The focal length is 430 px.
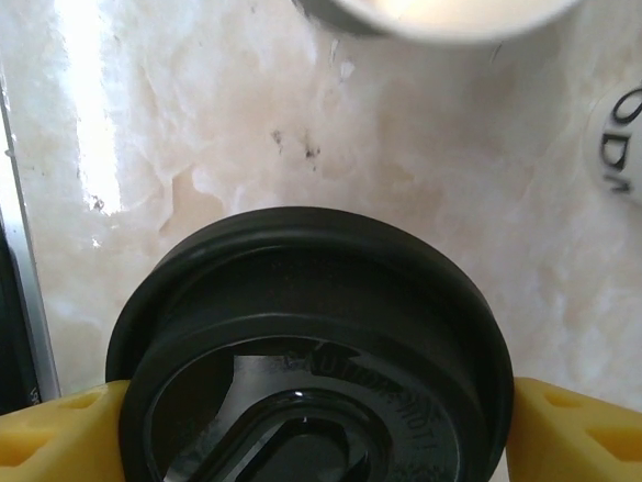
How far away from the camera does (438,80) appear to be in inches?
7.84

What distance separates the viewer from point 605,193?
0.757ft

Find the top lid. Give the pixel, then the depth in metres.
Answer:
(308, 347), 0.074 metres

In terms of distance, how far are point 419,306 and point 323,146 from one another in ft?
0.432

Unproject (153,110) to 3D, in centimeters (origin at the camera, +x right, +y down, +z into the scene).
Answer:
(-7.3, -5.7, 18.6)

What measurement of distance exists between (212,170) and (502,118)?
141mm

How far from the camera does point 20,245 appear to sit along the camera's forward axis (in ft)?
0.644

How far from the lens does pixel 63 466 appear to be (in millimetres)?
66

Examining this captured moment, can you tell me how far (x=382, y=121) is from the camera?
201 mm

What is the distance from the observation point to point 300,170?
8.01 inches

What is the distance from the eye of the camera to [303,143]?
0.655 feet

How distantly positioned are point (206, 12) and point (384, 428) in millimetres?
172

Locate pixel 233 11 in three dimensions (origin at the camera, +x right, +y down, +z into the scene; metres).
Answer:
(-0.036, -0.095, 0.178)

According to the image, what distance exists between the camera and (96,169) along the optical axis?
0.624 feet

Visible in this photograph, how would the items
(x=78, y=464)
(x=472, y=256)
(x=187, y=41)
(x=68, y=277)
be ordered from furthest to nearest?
(x=472, y=256) → (x=68, y=277) → (x=187, y=41) → (x=78, y=464)

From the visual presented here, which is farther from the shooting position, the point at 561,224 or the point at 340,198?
the point at 561,224

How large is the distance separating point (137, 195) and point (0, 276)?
73 mm

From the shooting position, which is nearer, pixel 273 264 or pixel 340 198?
pixel 273 264
